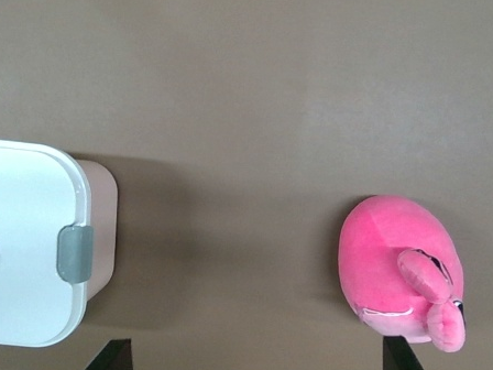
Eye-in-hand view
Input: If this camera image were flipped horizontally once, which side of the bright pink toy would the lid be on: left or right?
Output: right
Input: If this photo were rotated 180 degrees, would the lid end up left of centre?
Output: no
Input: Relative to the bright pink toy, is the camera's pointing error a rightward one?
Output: no
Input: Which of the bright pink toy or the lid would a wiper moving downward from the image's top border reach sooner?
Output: the lid
